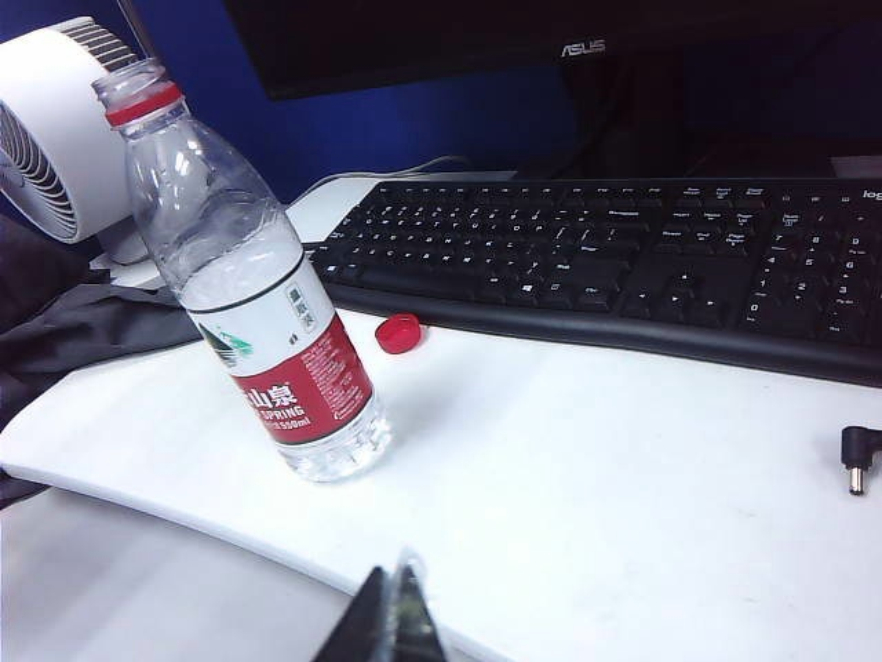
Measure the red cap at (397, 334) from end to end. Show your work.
Actual size: about 3.1 cm
Edges: (378, 344), (418, 324)
Size in the image = sqrt((418 - 378)^2 + (344 - 324)^2) = 45 px
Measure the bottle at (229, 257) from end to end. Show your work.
Actual size: about 22.3 cm
Edges: (131, 65), (342, 477)
Size in the image = sqrt((342 - 131)^2 + (477 - 65)^2) = 463 px
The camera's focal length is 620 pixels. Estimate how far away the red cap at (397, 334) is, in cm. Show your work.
Distance from the camera = focal length * actual size / size in the image = 620 * 3.1 / 45 = 42.7 cm
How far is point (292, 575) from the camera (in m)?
0.34
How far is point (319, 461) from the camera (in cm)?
34.5
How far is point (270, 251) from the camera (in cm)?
28.0
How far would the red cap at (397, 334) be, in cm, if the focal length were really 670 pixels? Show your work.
Distance from the camera = focal length * actual size / size in the image = 670 * 3.1 / 45 = 46.2 cm
